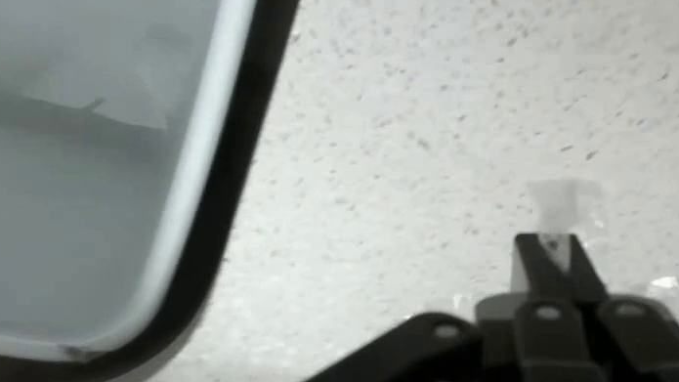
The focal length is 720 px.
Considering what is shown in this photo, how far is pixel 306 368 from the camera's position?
1.159 ft

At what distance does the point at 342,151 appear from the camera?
1.019 feet

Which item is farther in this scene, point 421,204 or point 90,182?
point 90,182

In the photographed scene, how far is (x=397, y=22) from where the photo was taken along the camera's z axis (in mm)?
290

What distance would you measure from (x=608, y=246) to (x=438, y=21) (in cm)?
14.0

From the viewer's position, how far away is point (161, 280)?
36.1 centimetres

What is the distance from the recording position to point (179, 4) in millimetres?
297

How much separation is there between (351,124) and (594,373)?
0.22m

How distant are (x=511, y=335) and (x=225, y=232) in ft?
0.72

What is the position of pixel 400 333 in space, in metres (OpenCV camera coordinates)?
(0.010, 0.024, 0.119)

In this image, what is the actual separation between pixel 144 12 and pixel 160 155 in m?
0.07

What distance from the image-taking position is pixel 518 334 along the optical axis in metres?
0.12

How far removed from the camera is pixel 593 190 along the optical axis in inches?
12.76

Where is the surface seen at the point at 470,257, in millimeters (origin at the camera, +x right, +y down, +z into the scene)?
(62, 32, 335)

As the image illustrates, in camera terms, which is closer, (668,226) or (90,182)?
(668,226)

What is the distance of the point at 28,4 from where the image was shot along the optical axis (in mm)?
298

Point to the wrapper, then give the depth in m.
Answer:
[566, 204], 0.323 m

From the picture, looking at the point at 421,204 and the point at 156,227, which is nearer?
the point at 421,204
